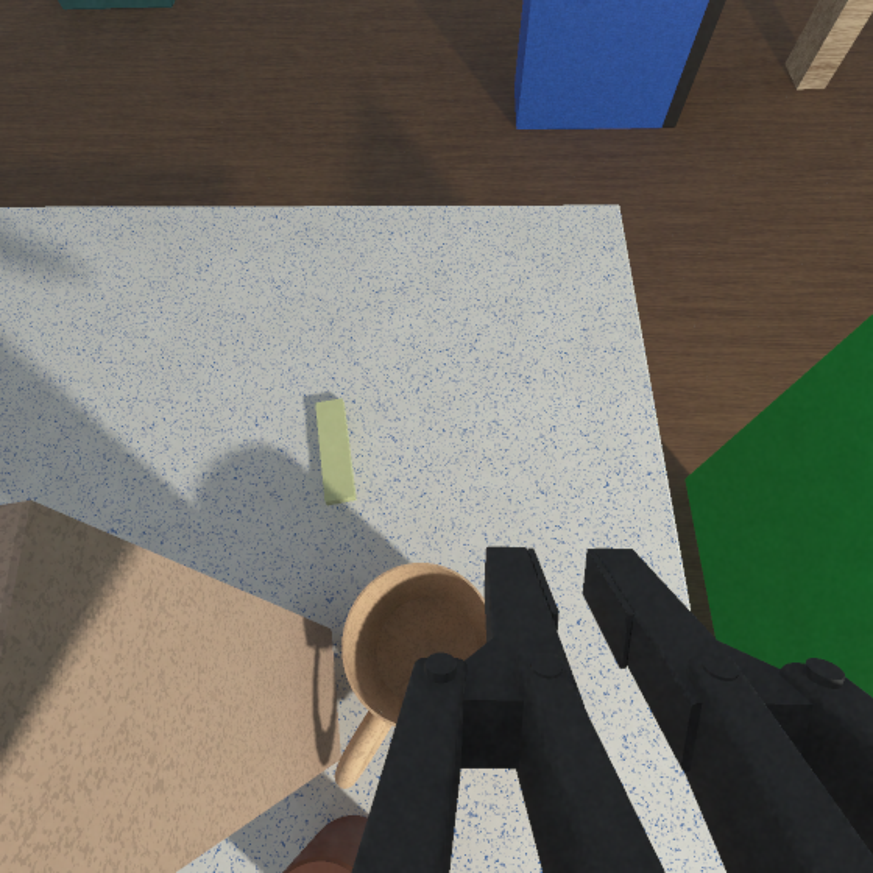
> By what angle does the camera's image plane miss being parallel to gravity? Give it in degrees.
64
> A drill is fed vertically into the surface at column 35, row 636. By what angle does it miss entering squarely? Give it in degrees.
90
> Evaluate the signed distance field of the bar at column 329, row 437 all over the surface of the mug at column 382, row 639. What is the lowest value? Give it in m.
0.074
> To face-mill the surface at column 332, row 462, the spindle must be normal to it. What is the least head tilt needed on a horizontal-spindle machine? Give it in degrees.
90
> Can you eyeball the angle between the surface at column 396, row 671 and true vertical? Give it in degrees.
90
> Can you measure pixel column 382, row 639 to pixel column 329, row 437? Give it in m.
0.140
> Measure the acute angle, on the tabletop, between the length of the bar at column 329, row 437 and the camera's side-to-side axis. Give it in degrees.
79
